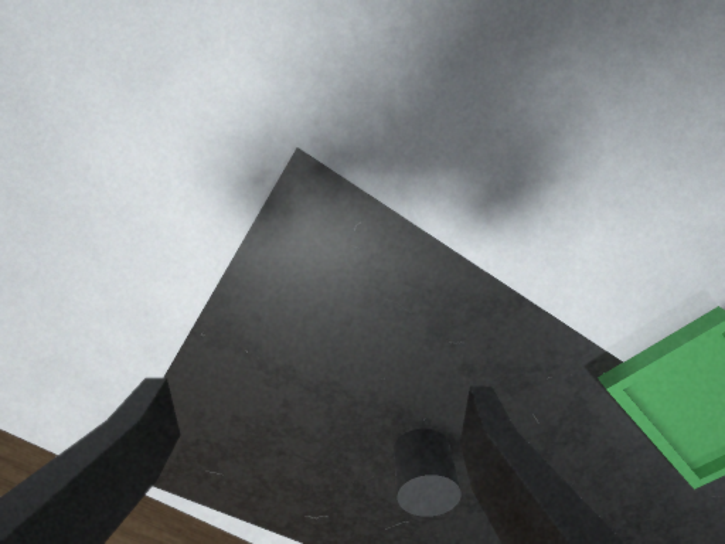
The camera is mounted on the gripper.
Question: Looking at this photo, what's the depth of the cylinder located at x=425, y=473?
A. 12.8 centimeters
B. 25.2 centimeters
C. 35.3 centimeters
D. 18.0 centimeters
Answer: B. 25.2 centimeters

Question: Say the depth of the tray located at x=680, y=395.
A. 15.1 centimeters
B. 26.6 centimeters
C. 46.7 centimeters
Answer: B. 26.6 centimeters

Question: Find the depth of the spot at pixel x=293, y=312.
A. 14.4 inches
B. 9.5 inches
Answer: B. 9.5 inches

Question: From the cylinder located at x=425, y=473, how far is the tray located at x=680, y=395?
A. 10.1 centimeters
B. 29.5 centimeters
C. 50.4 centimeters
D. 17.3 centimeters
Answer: D. 17.3 centimeters

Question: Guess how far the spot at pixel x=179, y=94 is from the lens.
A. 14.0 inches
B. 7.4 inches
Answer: B. 7.4 inches

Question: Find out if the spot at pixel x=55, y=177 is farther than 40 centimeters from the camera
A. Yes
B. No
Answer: B. No

